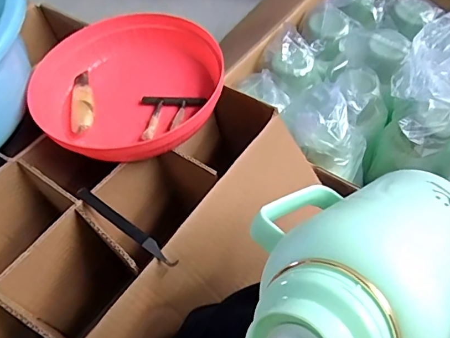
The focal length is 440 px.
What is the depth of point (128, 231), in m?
0.455
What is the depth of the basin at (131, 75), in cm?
55.2
